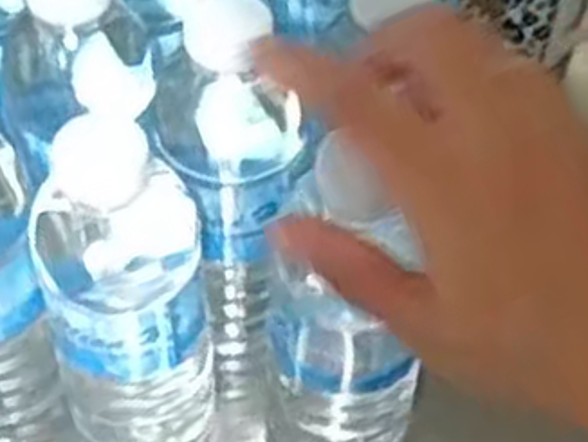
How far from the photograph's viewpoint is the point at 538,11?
2.286 ft

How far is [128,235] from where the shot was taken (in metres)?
0.48

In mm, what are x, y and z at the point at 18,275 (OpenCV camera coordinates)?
(-104, 21, 507)

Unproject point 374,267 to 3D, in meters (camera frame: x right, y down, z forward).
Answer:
(0.023, 0.013, 0.384)

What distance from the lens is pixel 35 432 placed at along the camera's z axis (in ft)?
1.96

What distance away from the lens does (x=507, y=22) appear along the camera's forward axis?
703 mm

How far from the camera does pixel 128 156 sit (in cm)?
44.6

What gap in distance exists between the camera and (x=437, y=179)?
37.7 centimetres

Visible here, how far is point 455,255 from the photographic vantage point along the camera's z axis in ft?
1.24

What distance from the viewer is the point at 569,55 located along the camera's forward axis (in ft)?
2.45

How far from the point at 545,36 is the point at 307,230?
1.199ft

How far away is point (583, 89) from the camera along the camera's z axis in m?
0.78

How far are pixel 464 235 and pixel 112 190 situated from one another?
0.419 ft

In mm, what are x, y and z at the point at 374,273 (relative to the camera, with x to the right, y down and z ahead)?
(23, 15, 383)

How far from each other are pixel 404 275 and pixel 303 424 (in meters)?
0.24
